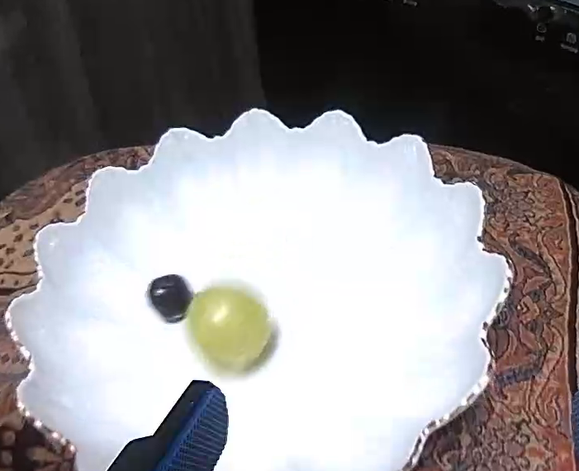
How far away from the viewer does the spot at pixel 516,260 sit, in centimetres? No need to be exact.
33 cm
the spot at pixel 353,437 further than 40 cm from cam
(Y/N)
N
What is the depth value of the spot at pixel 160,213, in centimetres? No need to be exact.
36 cm
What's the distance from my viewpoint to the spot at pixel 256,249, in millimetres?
358 mm
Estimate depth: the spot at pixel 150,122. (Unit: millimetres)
627 mm
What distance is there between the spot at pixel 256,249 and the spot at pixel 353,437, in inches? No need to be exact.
6 in
